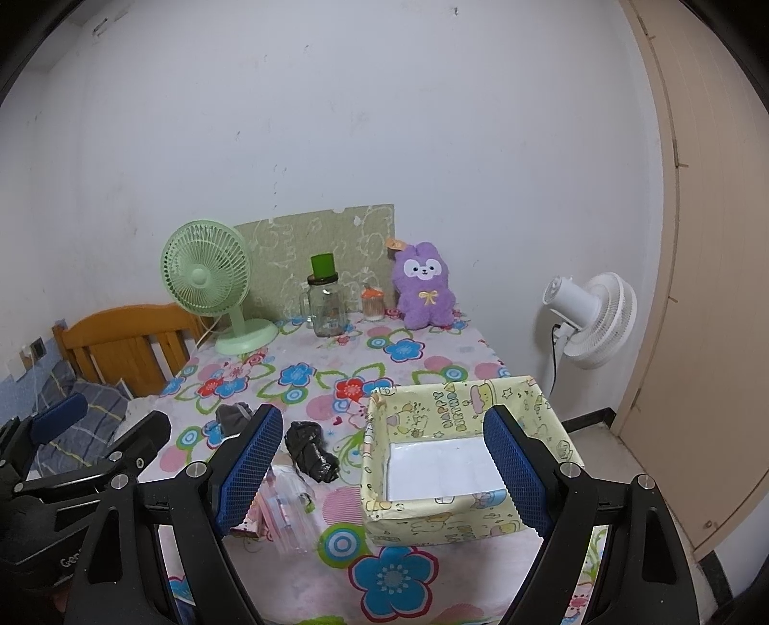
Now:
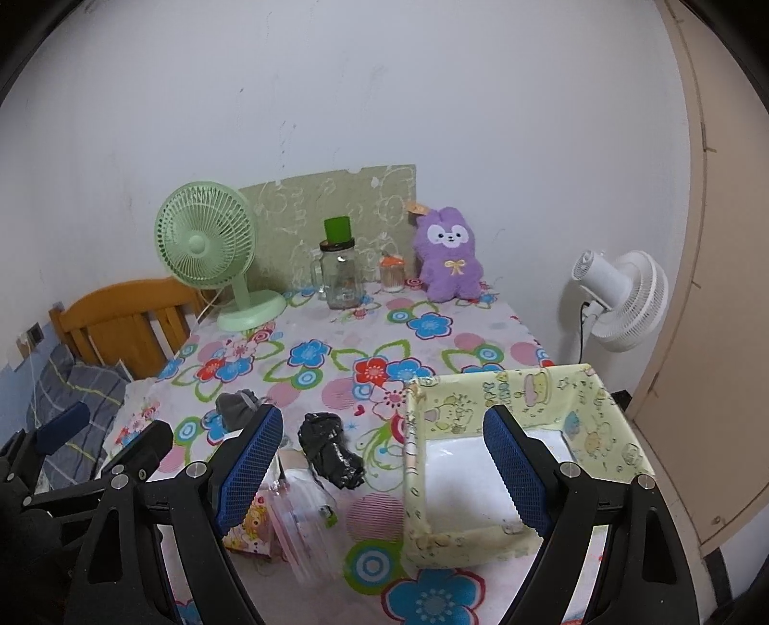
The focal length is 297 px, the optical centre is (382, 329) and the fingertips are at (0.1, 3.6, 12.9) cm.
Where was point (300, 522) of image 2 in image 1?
[283, 504]
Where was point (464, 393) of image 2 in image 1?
[418, 402]
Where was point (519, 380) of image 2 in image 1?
[466, 390]
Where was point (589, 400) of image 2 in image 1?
[531, 407]
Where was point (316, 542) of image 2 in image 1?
[296, 521]
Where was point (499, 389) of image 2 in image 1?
[448, 398]
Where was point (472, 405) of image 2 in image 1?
[426, 411]
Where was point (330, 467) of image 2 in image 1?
[310, 463]
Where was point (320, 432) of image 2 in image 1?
[302, 436]
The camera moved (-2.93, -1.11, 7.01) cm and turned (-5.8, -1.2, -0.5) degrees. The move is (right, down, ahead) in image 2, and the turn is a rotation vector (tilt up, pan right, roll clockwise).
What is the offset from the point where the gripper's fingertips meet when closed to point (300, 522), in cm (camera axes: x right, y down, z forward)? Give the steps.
Same point in image 1: (283, 504)
Lens distortion: large, but it mostly cancels out here
With the camera's turn undone = (283, 504) rotated by (5.8, 1.2, 0.5) degrees = (293, 464)
Disparity in y = 464 − 522 = -58 px
Pixels from centre = 464 − 329 = 135 px
Depth = (focal length × move down − pixels from centre × move ahead) / disparity = (297 × (-1.11) − 135 × 7.01) / (-58) = (-329.67 − 946.35) / (-58) = -1276.02 / (-58) = 22.0 cm
Right of the camera ≈ -7.5 cm
Down from the camera ≈ 17.5 cm
From the fingertips = (right, down, depth) − fingertips = (-7.5, 17.5, 22.0) − (0.1, 3.6, 12.9) = (-7.6, 13.9, 9.1) cm
Between the fingers? no
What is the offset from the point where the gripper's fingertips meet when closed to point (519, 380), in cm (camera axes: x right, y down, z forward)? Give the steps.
Same point in image 1: (466, 390)
Lens distortion: too large to triangulate
Depth by eye ≈ 26.0 cm
Right of the camera ≈ 13.2 cm
Down from the camera ≈ 4.8 cm
From the fingertips = (right, down, depth) − fingertips = (13.2, 4.8, 26.0) − (0.1, 3.6, 12.9) = (13.1, 1.2, 13.1) cm
Between the fingers? no
